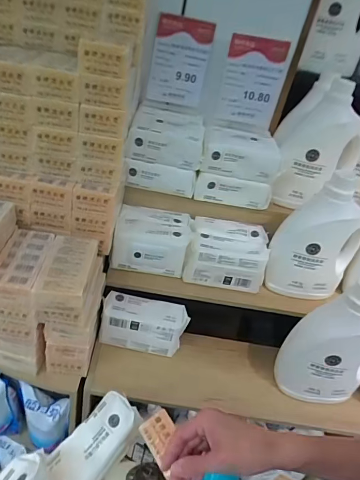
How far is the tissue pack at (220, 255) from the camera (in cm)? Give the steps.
Edges: (188, 248), (268, 260)
Physical span ≈ 20.3 cm
Span in pixels = sqrt((268 - 188)^2 + (260 - 248)^2) = 81 px
Focal length ≈ 370 px
Distance from the camera = focal length * physical span / span in pixels = 370 * 20.3 / 81 = 92.7 cm
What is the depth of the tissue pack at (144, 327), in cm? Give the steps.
Edges: (102, 310), (186, 327)
Physical span ≈ 20.3 cm
Span in pixels = sqrt((186 - 102)^2 + (327 - 310)^2) = 86 px
Distance from the camera = focal length * physical span / span in pixels = 370 * 20.3 / 86 = 87.3 cm
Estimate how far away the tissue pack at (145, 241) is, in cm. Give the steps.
Edges: (114, 232), (189, 243)
Physical span ≈ 19.0 cm
Span in pixels = sqrt((189 - 114)^2 + (243 - 232)^2) = 76 px
Distance from the camera = focal length * physical span / span in pixels = 370 * 19.0 / 76 = 92.5 cm
